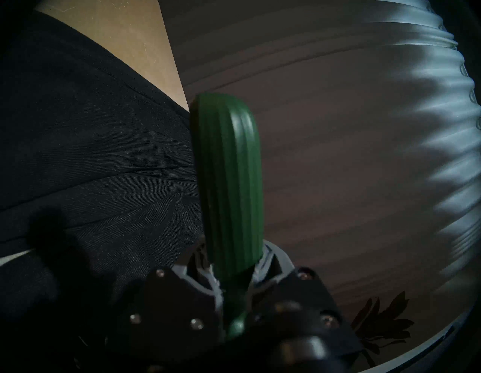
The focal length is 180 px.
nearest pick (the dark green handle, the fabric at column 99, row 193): the dark green handle
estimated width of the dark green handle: 28 millimetres
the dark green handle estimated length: 83 millimetres
